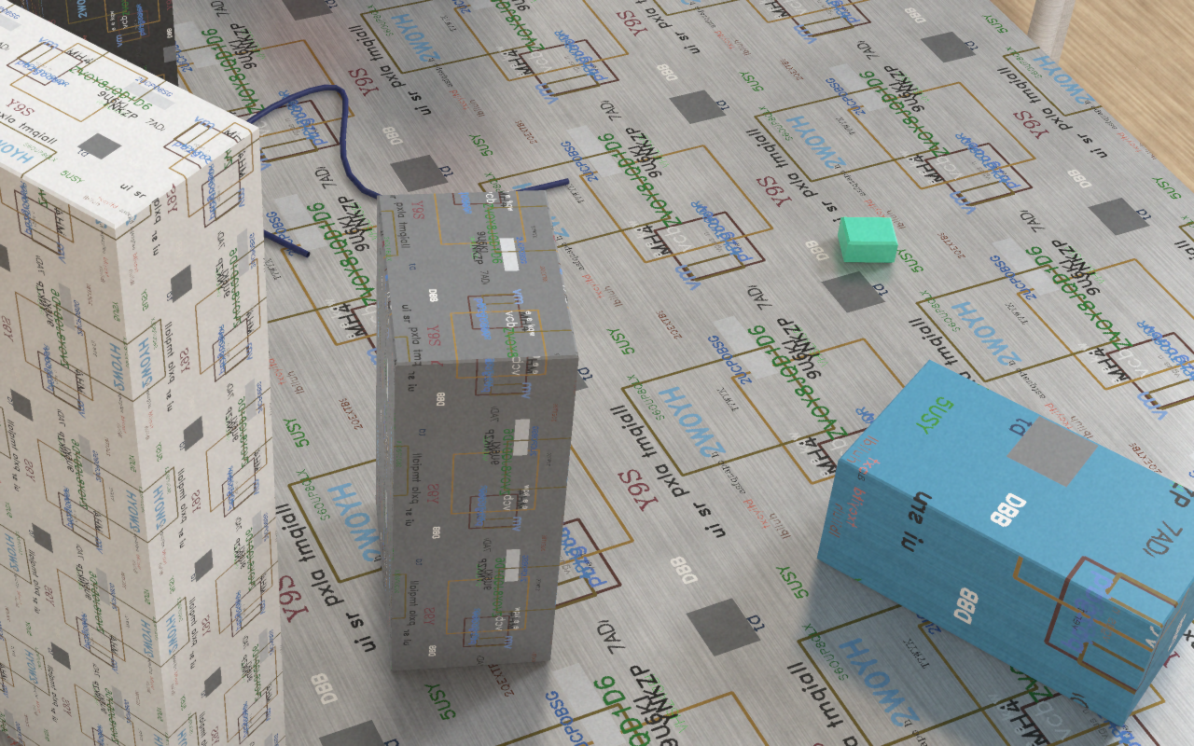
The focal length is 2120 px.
Which object lies further away from the lens, the box at [471, 425] or the block at [867, 240]?
=> block
Of the spot at pixel [701, 360] and the spot at pixel [504, 658], which lies nearer to the camera?
=> spot at pixel [504, 658]
Distance, the box at [471, 425] to the block at [867, 240], in cm? Roughly is fine.
=> 34
What's the range from the camera to the spot at pixel [475, 513], in cm? Roughly is fine.
=> 76
What distance separates the spot at pixel [187, 26] from the camera, in cm? Roughly is fine.
=> 111
What's the z-distance of the spot at pixel [399, 411] from the camera, in cm? Roughly is fine.
=> 72
Looking at this photo, is the spot at pixel [80, 559] or the spot at pixel [409, 628] farther from where the picture was taken?
=> spot at pixel [409, 628]
How far is it from the spot at pixel [504, 658] over to the spot at pixel [701, 360], in cm? Roughly is fine.
=> 20
